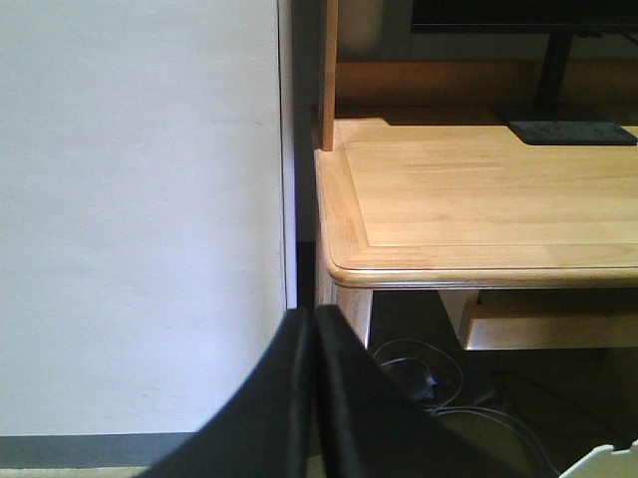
**Question:** Depth estimate for pixel (620,30), please. [centimetres] Number only.
**Answer:** 70.6

**Question:** Tell me which of pixel (254,393) and pixel (75,152) sits nearer to the lens.
**Answer:** pixel (254,393)

**Question:** Give me the direct distance from pixel (334,419) to pixel (213,113). [centimetres] Number only.
**Answer:** 66.3

